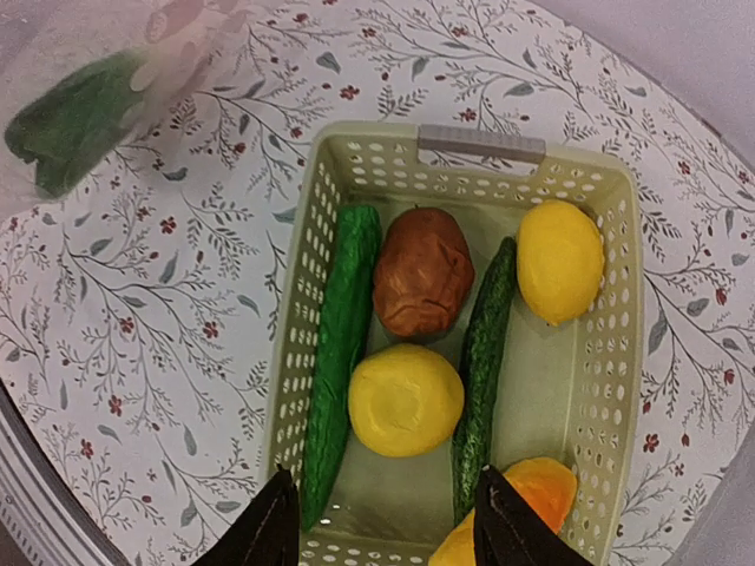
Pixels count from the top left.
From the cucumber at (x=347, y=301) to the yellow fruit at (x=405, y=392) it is 7.3 cm.
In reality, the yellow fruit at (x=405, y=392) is 6.9 cm wide.
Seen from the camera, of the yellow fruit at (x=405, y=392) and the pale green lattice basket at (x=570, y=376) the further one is the pale green lattice basket.
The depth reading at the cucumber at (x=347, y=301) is 26.4 cm.
